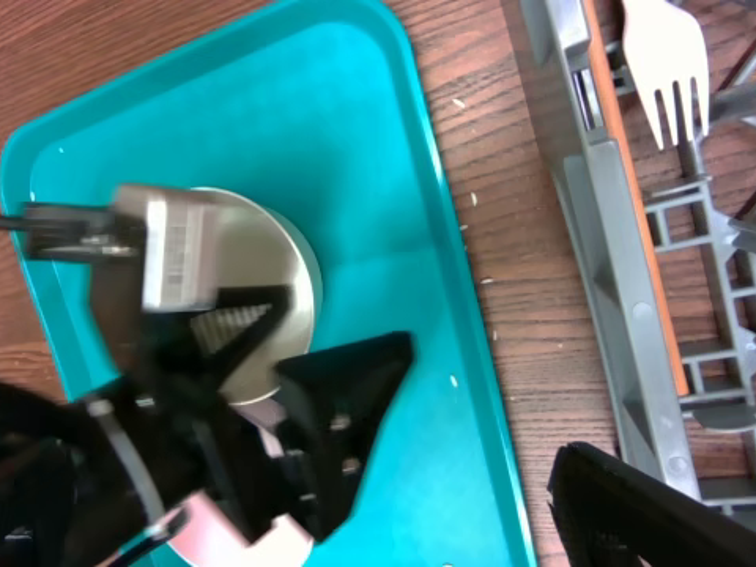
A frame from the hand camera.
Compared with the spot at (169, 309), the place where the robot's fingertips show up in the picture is lower.
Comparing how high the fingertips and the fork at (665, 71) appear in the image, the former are lower.
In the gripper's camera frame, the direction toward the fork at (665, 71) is up.
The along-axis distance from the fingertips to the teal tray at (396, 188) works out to 0.201 m.
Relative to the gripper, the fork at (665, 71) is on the right.
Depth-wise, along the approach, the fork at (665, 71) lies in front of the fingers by 0.137 m.
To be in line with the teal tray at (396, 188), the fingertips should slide 0.044 m right.
